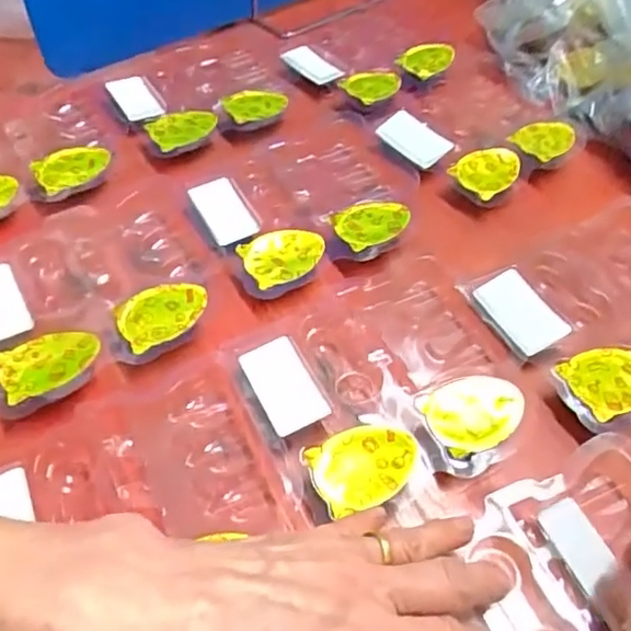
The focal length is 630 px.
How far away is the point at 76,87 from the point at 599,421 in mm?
476

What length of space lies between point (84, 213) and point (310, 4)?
38.6 centimetres

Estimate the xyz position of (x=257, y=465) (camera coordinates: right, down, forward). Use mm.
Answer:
(-29, 75, 317)

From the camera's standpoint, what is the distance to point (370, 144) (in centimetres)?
49.5

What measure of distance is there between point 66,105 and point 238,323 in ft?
0.940

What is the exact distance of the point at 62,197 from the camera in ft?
1.435

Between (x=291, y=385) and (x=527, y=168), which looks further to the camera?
(x=527, y=168)

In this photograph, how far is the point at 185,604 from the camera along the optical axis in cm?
18.5

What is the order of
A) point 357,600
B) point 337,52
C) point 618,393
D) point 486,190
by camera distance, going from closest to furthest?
point 357,600, point 618,393, point 486,190, point 337,52

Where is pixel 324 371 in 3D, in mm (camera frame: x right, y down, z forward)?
(5, 32, 355)

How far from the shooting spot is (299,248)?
39.7 centimetres

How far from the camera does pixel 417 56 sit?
22.06 inches

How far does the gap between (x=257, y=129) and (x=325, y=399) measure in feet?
0.846

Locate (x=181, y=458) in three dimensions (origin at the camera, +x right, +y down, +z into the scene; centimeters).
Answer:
(-6.7, 7.2, 31.6)

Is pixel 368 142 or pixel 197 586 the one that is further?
pixel 368 142

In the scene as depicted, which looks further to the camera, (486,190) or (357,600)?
(486,190)

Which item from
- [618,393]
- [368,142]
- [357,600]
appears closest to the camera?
[357,600]

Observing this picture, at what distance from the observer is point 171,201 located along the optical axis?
0.442 metres

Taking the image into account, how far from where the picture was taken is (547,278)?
405 mm

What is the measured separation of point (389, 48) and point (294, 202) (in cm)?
26.7

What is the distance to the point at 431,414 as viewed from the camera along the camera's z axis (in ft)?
1.053

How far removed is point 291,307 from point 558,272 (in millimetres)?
176

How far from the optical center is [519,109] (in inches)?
21.20
